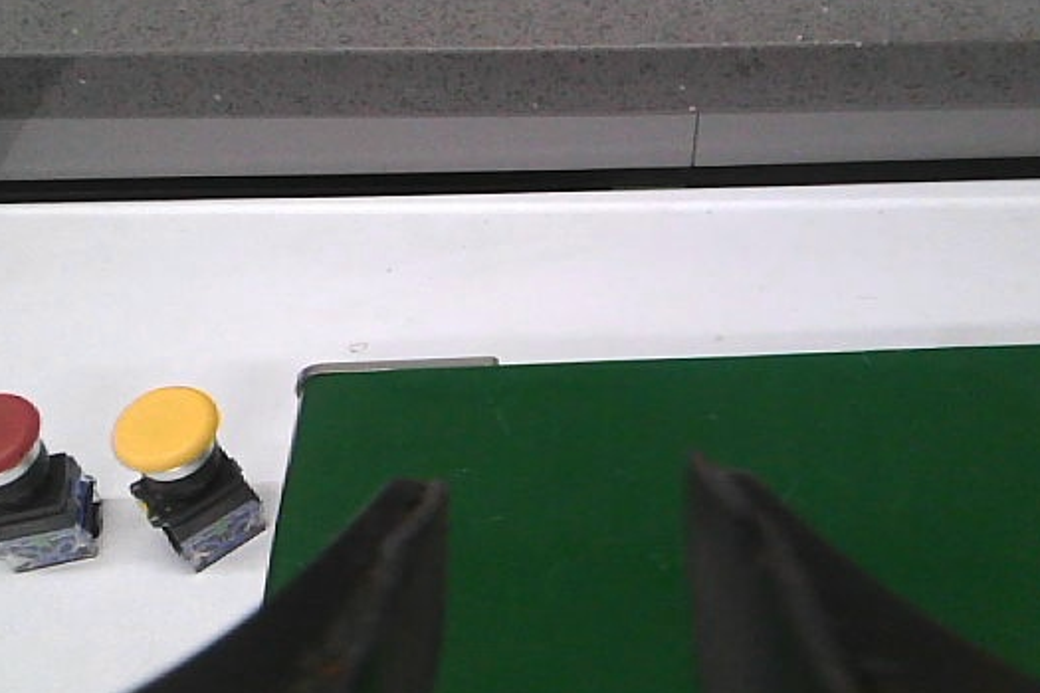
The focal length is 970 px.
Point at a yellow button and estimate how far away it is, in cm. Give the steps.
Location: (167, 426)
Edge pixels: (115, 429), (216, 429)
Size in the image = 216 - 115 = 101 px
Real size ≈ 3.7 cm
Depth = focal length · real size / size in the image = 970 · 3.7 / 101 = 35.5 cm
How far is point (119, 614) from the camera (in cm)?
39.1
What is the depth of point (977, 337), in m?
0.483
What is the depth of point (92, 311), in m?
0.503
